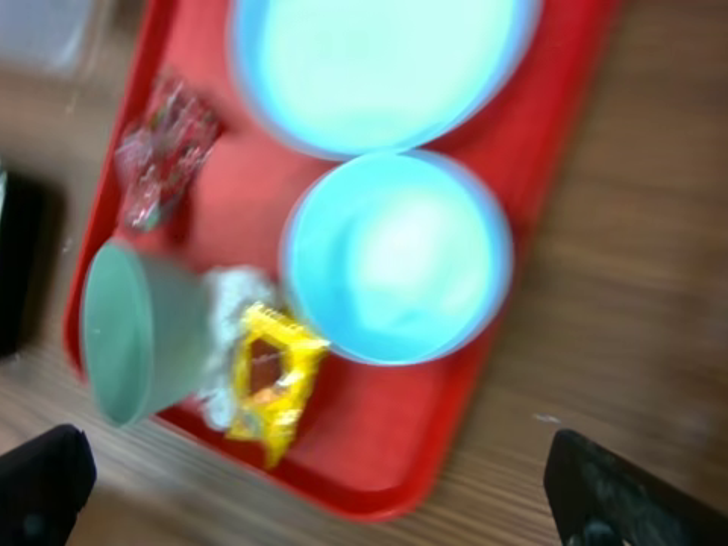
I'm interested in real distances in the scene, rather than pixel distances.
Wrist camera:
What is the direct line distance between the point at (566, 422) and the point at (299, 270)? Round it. 18 cm.
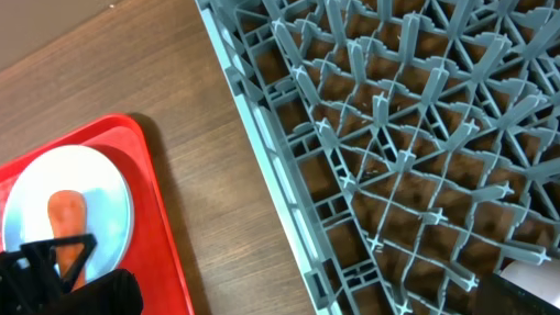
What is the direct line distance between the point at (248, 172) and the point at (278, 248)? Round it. 9 cm.
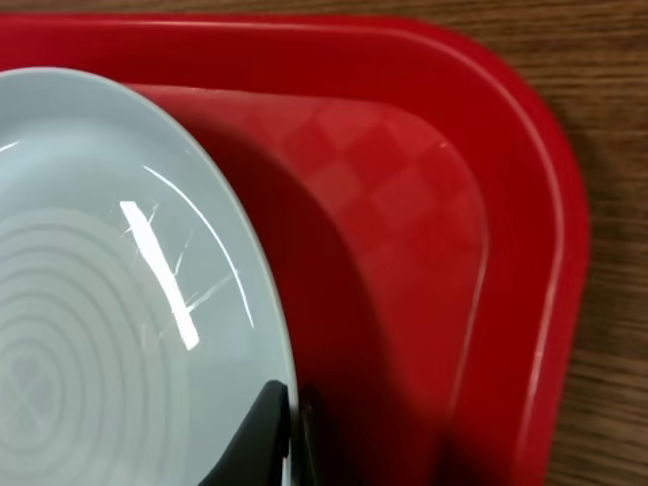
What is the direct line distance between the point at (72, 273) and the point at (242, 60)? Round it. 8 cm.
